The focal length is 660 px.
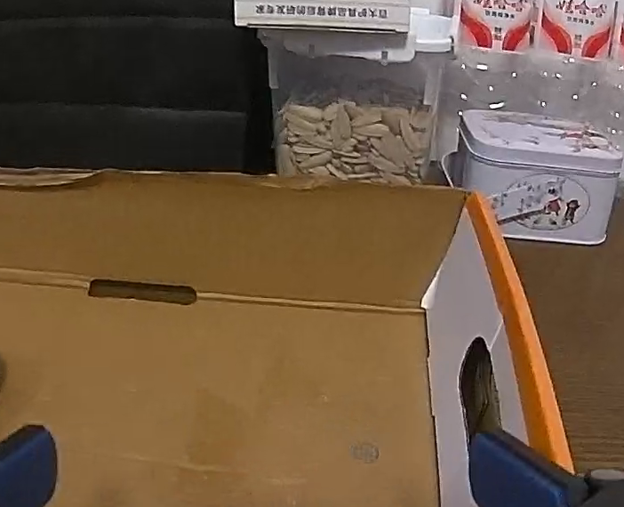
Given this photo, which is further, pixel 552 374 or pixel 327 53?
pixel 327 53

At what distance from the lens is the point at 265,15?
1.140 ft

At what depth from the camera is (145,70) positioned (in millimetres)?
413

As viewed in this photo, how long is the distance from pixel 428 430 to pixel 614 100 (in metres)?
0.321

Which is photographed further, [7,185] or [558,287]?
[558,287]

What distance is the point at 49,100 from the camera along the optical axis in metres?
0.432

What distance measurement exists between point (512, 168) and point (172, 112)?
222mm

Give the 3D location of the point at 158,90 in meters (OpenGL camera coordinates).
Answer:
(-0.100, 0.108, -0.418)

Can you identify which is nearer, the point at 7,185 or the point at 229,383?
the point at 229,383

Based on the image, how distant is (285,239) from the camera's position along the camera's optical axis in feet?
1.046

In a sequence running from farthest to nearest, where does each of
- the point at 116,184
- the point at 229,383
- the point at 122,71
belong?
1. the point at 122,71
2. the point at 116,184
3. the point at 229,383

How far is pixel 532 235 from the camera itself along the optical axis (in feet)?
1.361

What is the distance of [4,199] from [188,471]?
0.180 meters

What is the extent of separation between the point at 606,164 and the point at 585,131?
41 millimetres

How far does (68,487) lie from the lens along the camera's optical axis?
0.227 meters

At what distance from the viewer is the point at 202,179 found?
1.004ft

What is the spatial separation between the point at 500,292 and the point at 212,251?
0.498ft

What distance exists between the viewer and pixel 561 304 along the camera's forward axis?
35.2 centimetres

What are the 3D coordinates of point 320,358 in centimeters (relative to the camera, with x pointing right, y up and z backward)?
(0.4, -4.8, -30.1)

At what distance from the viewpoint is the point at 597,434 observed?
26.2cm

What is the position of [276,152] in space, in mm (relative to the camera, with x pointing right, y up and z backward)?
(-23, 66, -431)

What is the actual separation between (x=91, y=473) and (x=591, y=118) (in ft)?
1.361

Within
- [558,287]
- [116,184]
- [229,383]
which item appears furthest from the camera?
[558,287]
